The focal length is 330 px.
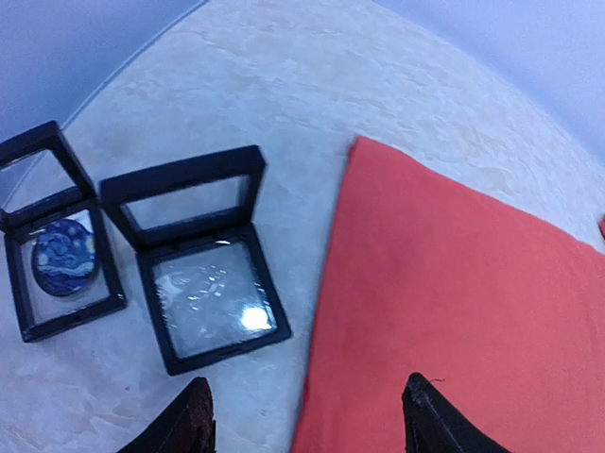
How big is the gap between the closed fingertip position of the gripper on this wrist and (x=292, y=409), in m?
0.086

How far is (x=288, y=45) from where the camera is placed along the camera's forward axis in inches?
10.61

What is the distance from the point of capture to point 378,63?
0.290 meters

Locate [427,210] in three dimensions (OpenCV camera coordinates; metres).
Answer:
(0.090, -0.012, 0.230)

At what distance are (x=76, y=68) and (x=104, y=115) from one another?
0.077 metres

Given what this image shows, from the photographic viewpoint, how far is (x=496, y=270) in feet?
0.753

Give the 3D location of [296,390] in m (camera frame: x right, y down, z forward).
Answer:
(-0.004, 0.090, 0.169)

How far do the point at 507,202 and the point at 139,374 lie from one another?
0.312 meters

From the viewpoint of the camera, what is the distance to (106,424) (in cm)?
13.5

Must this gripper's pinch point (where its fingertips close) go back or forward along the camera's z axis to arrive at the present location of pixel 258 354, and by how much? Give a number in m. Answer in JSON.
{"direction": "forward", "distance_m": 0.078}

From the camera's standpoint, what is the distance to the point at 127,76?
0.219m

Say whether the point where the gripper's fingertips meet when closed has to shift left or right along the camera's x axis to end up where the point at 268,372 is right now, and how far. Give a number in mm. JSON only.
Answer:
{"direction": "left", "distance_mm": 20}

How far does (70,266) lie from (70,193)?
0.150ft

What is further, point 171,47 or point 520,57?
point 520,57

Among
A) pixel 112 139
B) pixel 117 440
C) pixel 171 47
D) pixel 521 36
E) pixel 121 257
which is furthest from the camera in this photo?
pixel 521 36

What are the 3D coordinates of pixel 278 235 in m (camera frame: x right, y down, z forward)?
(-0.015, 0.005, 0.201)

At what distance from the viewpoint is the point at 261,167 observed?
0.444 feet

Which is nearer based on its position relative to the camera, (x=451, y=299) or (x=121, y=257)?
(x=121, y=257)

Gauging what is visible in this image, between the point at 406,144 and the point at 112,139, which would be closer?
the point at 112,139

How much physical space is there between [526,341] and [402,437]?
0.130 m

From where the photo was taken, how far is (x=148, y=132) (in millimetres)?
206

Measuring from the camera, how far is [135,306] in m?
0.164

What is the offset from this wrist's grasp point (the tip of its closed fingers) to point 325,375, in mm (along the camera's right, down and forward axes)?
(11, 32, 79)

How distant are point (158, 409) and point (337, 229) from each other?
15.0cm

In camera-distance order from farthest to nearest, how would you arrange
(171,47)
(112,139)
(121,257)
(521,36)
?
(521,36), (171,47), (112,139), (121,257)

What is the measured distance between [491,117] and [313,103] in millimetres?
206

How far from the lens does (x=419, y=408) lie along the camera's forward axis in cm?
7.9
